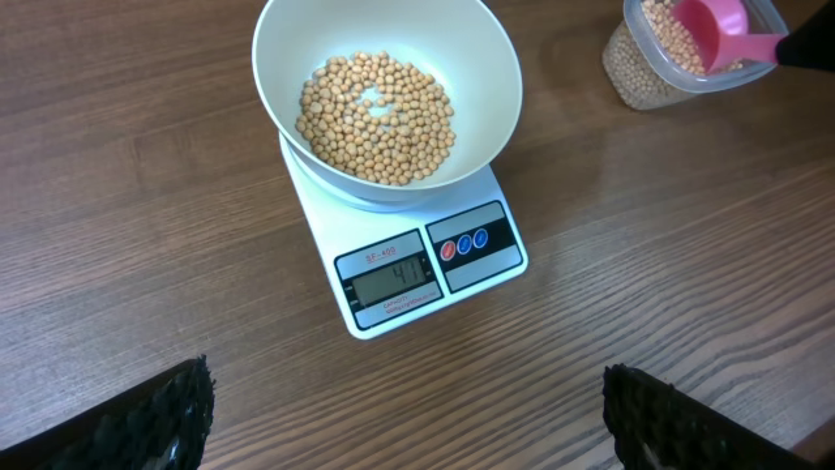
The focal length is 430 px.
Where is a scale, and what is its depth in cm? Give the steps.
Pixel: (415, 253)
Endpoints: (315, 239), (492, 173)
Size in the image = sqrt((492 - 315)^2 + (239 - 173)^2) = 189 px
Physical size ≈ 14.9 cm
Distance from the camera = focal length * physical size / size in the image = 430 * 14.9 / 189 = 33.9 cm
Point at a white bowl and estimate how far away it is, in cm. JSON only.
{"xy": [441, 34], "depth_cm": 31.6}
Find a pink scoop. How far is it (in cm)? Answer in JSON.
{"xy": [726, 25], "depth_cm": 35.0}
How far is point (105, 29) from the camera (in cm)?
33.1
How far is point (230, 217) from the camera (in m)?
0.313
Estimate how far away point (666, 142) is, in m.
0.426
